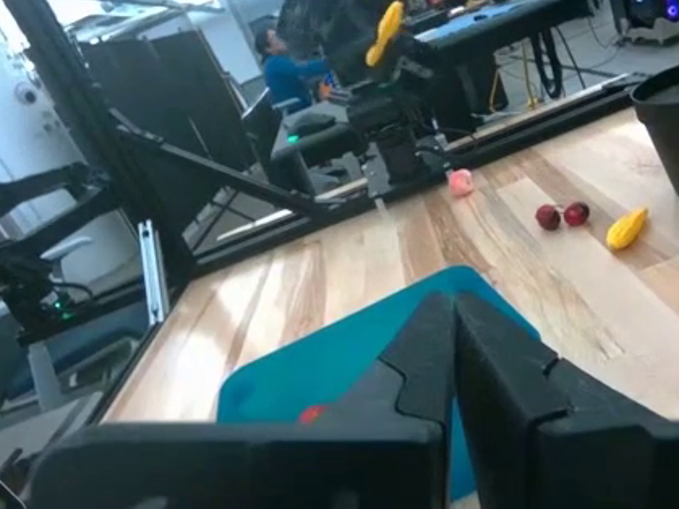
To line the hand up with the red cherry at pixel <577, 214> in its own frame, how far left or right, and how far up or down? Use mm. 154 millimetres to the right / 113 millimetres down
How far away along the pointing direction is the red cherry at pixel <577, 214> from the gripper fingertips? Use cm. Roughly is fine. Approximately 37 centimetres
